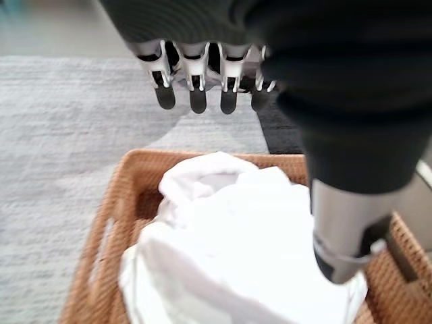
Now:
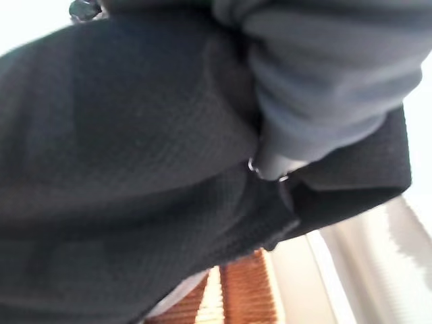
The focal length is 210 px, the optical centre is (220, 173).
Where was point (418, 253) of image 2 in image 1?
out of view
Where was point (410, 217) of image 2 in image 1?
out of view
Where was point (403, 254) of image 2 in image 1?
out of view
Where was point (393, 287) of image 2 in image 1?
out of view
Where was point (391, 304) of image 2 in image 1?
out of view
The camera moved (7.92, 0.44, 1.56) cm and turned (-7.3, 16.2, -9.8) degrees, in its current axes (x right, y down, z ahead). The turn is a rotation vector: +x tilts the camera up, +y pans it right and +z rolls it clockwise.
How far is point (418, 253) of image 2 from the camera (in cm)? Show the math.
In image 1: out of view, so can't triangulate
Depth ≈ 25.5 cm
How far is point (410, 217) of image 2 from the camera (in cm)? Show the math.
In image 1: out of view, so can't triangulate
Depth ≈ 27.2 cm
